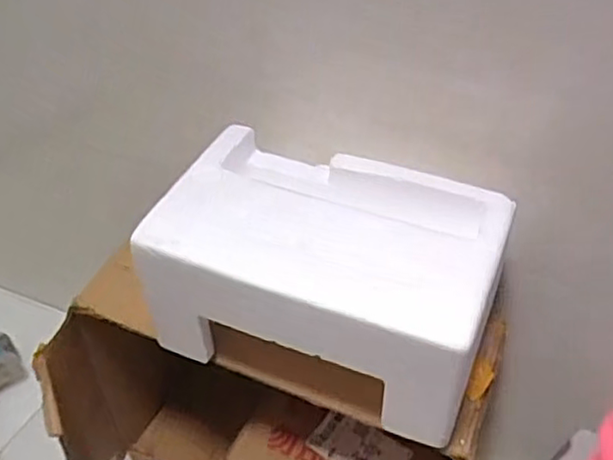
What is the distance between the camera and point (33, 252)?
1.229 m

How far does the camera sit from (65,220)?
115.3 cm

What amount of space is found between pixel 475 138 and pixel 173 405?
24.18 inches

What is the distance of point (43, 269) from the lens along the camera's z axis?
1259mm

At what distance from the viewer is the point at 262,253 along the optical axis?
0.627 metres

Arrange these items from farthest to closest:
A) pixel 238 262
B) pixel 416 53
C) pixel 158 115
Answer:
pixel 158 115 > pixel 416 53 > pixel 238 262

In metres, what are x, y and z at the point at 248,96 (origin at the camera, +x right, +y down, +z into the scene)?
(-0.075, -0.173, 0.868)

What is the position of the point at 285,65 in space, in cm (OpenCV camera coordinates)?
(-2.6, -19.8, 80.2)

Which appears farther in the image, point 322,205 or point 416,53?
point 416,53

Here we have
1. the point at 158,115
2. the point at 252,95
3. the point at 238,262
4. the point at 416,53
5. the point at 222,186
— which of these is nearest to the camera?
the point at 238,262

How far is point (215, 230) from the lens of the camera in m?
0.647

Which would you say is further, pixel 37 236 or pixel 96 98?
pixel 37 236

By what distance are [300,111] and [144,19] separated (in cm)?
21.7

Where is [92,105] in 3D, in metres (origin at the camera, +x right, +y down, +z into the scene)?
(-0.302, -0.177, 0.965)

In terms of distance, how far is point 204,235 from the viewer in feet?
2.103

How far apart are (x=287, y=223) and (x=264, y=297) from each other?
8.0 centimetres

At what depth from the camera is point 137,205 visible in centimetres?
108.9

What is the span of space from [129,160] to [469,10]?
579 millimetres

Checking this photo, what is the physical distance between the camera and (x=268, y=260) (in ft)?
2.040

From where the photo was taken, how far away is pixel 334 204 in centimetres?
66.8

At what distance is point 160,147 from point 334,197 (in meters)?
0.409

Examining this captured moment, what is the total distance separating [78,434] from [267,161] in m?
0.480
